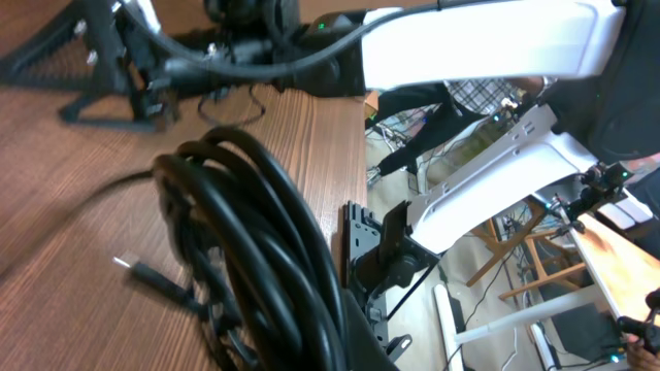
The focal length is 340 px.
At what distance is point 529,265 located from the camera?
2518 millimetres

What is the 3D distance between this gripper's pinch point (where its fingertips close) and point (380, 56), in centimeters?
22.4

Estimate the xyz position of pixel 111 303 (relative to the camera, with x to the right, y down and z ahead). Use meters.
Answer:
(-0.222, 0.119, 0.336)

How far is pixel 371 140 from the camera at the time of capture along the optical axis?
252.6 centimetres

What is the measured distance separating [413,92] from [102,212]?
1.275 m

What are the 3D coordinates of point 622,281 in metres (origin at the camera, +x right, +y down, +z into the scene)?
(1.106, 0.363, 1.254)

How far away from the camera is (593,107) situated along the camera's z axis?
25.6cm

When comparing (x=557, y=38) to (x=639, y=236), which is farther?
(x=639, y=236)

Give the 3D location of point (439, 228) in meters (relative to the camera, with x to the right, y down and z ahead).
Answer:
(0.128, 0.049, 0.390)

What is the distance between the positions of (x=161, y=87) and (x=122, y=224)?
0.660 feet

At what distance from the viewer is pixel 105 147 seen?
0.424 metres

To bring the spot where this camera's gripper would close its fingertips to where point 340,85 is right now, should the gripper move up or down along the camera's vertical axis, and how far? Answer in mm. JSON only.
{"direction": "up", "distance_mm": 118}

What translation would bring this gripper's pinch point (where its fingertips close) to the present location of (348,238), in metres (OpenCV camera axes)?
(0.030, 0.052, 0.457)

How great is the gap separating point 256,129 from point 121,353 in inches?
15.57

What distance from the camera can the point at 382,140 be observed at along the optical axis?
259.9cm

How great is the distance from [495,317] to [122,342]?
2254 millimetres

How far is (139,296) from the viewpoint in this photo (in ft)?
1.162

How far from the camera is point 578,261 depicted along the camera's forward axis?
2.322 metres

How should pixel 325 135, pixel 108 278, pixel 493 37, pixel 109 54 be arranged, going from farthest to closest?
pixel 325 135, pixel 108 278, pixel 493 37, pixel 109 54

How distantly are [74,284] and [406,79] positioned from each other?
371mm

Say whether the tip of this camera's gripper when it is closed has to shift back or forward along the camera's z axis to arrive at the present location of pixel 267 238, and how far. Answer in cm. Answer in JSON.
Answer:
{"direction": "back", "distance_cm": 2.4}

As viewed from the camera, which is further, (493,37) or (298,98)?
(298,98)

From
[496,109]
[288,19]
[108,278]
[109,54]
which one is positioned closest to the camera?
[109,54]

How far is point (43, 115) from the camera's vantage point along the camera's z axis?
40.2 cm

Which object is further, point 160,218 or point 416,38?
point 160,218

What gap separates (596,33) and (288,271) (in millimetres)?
279

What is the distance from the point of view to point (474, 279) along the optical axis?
2.099m
